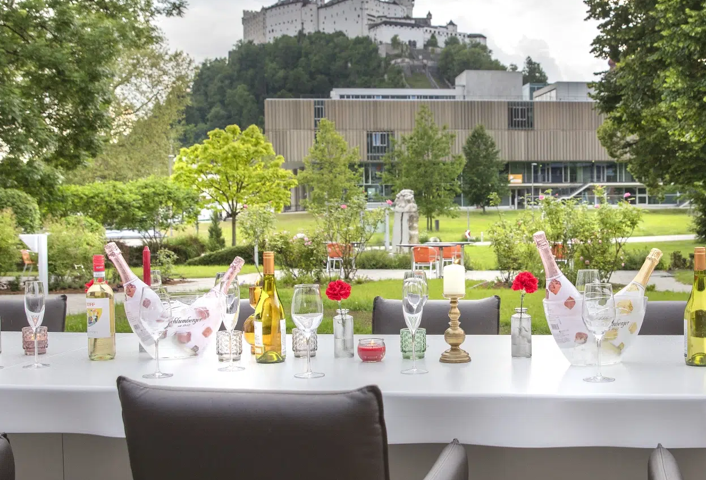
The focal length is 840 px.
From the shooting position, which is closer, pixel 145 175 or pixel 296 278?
pixel 296 278

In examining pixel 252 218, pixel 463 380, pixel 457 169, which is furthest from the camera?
pixel 457 169

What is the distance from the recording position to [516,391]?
58.3 inches

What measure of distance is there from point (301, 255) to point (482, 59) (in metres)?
10.2

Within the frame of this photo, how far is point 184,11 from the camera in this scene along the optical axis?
11.4 m

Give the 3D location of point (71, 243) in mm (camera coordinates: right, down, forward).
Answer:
(-3041, 51, 9524)

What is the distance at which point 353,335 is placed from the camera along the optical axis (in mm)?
2093

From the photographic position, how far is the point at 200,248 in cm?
1474

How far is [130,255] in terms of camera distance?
1284 cm

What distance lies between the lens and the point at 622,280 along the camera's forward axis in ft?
29.3

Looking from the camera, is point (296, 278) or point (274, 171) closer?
point (296, 278)

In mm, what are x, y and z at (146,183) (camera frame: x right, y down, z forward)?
(-3410, -929, 14501)

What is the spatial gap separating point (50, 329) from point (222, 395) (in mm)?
1989

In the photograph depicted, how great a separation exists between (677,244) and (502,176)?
4034 mm

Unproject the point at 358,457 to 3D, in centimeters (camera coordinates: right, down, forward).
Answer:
(1, 29, 111)

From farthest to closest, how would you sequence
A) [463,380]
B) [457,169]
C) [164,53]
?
[164,53], [457,169], [463,380]

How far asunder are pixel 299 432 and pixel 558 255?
6.73 metres

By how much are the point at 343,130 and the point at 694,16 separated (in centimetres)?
931

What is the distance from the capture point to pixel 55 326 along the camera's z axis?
2887 millimetres

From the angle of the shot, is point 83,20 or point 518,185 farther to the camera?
point 518,185

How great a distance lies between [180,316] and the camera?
2.04 m

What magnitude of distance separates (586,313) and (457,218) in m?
14.0

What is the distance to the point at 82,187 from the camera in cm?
1375
